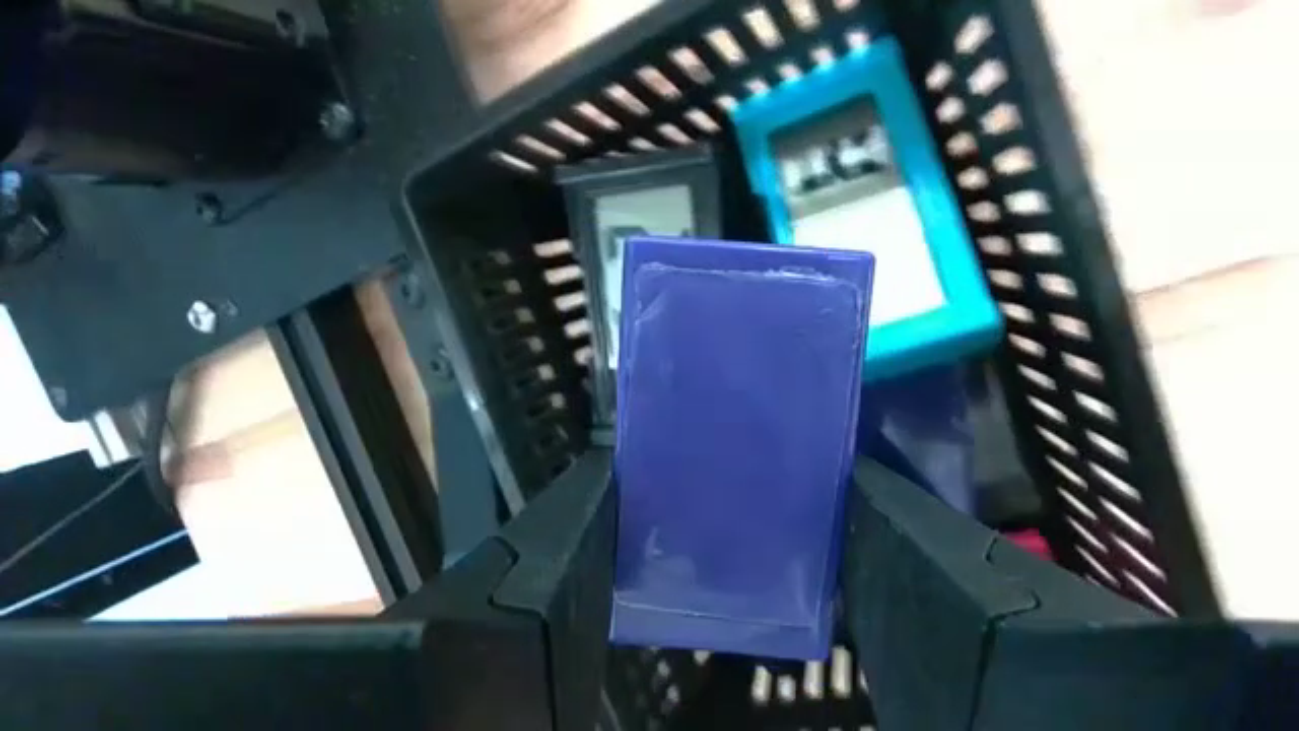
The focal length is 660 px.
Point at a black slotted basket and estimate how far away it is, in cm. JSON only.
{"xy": [597, 108], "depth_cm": 12.6}
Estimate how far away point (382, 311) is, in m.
0.204
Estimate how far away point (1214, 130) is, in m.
0.127
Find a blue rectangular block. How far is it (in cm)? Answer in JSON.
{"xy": [745, 313], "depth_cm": 8.5}
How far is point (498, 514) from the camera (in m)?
0.167
